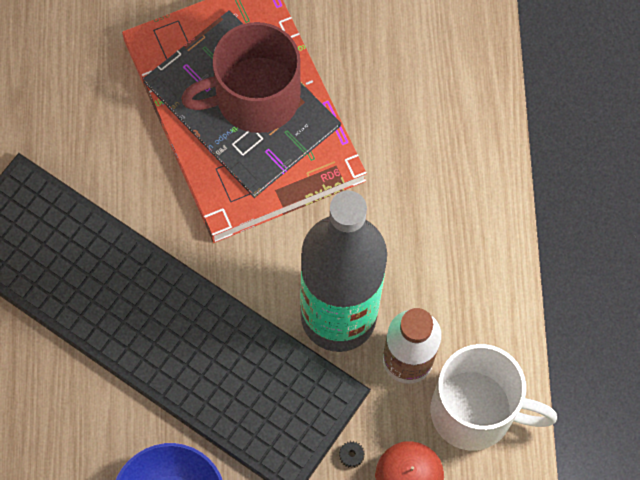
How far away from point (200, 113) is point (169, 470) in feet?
1.190

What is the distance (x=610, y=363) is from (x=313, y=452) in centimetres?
93.7

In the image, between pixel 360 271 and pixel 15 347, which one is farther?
pixel 15 347

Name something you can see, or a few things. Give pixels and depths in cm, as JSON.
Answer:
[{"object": "bottle", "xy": [411, 345], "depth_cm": 140.9}, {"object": "gear", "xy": [355, 450], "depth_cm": 146.8}]

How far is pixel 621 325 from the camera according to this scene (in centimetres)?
231.2

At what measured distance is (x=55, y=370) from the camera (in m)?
1.503

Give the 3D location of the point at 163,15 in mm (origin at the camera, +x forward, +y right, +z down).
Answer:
(1634, -167, -239)

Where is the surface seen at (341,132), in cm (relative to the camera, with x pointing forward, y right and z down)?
(156.8, 2.2, -11.0)

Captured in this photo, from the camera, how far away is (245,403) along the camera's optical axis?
147.7cm

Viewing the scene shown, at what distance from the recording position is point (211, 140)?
1.552 m

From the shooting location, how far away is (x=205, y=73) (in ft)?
5.173

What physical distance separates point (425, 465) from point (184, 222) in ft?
1.162

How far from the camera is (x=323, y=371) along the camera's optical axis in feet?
4.894

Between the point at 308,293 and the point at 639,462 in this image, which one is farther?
the point at 639,462

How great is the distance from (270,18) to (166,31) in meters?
0.110

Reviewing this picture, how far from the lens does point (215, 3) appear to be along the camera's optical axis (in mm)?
1616

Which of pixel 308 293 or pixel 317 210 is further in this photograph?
pixel 317 210

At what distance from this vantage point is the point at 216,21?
1.597 meters
